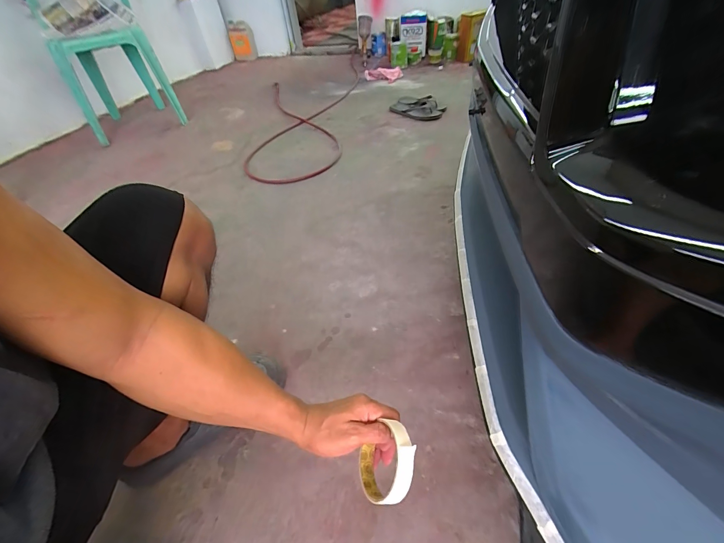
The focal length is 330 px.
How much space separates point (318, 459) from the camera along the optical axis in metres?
0.545

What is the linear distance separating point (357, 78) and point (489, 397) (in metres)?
2.059

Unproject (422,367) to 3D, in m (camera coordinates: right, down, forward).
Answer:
(0.119, 0.188, 0.640)

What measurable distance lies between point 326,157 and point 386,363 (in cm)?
90.5

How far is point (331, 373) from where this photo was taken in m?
0.638

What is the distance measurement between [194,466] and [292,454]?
0.164 metres

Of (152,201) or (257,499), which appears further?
(257,499)

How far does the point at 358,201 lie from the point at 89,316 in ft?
2.860

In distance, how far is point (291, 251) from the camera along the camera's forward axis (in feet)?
2.961

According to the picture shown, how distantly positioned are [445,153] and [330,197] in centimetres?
45.8

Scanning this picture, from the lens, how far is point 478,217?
695 mm

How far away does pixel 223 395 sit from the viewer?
345mm

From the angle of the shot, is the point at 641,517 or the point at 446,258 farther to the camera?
the point at 446,258

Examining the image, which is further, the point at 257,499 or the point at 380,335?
the point at 380,335

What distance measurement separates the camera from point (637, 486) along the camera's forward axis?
0.255m

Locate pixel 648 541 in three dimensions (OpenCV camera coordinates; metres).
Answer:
(0.220, 0.207, 0.251)

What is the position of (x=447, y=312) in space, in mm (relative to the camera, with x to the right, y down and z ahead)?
(188, 91, 723)

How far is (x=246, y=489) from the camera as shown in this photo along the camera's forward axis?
1.696ft

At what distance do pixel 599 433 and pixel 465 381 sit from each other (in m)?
0.348

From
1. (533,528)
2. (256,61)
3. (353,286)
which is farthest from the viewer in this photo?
(256,61)

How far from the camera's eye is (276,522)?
48.5 centimetres

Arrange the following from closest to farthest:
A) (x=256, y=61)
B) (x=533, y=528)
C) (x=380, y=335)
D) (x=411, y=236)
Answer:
1. (x=533, y=528)
2. (x=380, y=335)
3. (x=411, y=236)
4. (x=256, y=61)

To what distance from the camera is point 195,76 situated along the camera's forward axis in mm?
2291
